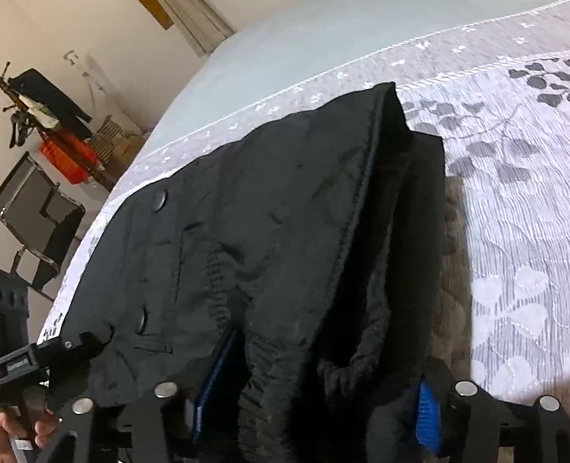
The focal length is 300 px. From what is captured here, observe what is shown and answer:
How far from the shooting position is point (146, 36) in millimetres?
1773

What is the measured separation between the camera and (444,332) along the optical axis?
5.22 inches

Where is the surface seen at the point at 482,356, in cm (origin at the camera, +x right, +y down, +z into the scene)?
(9.4, 5.9, 11.4)

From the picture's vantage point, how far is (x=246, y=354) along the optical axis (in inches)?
4.04

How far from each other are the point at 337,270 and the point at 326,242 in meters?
0.011

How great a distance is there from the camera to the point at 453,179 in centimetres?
18.7

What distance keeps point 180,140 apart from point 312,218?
2.103ft

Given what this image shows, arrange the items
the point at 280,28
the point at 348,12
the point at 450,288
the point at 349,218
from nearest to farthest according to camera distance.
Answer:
the point at 349,218 < the point at 450,288 < the point at 348,12 < the point at 280,28

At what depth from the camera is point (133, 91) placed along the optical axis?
7.351 ft

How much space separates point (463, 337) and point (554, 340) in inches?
1.95

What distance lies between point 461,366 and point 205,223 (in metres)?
0.153

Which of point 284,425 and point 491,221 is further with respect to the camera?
point 491,221

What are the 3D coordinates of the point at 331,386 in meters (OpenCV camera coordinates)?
(0.014, 0.050, 0.087)

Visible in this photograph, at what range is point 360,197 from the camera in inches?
4.14

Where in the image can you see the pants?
(274, 231)

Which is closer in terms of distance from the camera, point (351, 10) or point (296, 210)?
point (296, 210)

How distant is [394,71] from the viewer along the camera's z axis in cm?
33.4

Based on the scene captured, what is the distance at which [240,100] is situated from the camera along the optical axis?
1.957 feet
